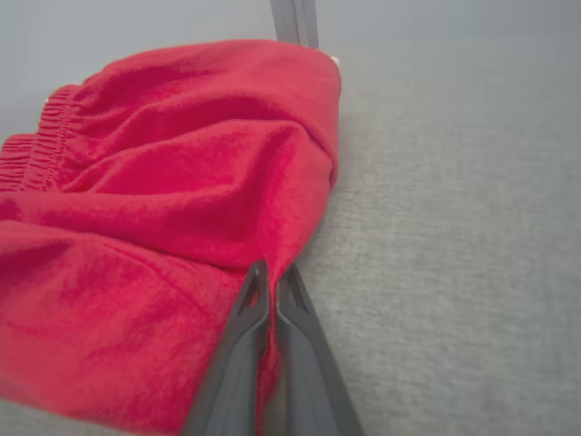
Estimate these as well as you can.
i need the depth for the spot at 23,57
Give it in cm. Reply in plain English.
The range from the camera to the spot at 23,57 is 72.2 centimetres.
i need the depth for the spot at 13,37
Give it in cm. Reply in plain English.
The range from the camera to the spot at 13,37 is 68.7 centimetres.
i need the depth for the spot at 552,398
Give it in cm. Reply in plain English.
The range from the camera to the spot at 552,398 is 7.1 centimetres.
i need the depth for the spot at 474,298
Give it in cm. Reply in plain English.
The range from the camera to the spot at 474,298 is 9.1 centimetres.
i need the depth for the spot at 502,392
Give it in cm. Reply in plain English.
The range from the camera to the spot at 502,392 is 7.4 centimetres.
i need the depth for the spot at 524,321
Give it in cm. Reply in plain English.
The range from the camera to the spot at 524,321 is 8.4 centimetres.
